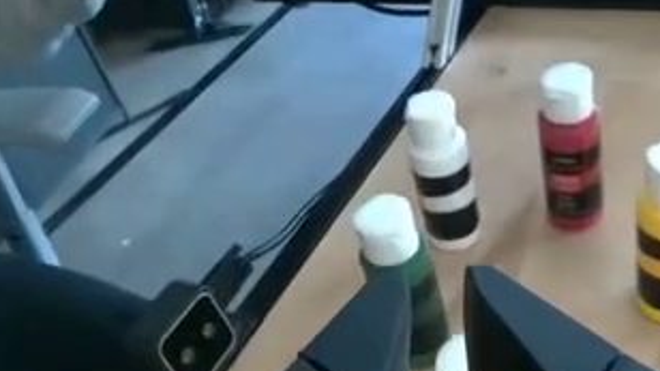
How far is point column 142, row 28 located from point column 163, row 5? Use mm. 213 mm
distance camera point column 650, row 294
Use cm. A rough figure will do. 34 cm
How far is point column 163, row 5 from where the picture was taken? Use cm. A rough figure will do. 275 cm
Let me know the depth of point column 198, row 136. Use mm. 2165 mm
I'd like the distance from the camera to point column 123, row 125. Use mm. 2341 mm
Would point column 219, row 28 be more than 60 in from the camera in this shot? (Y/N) Y
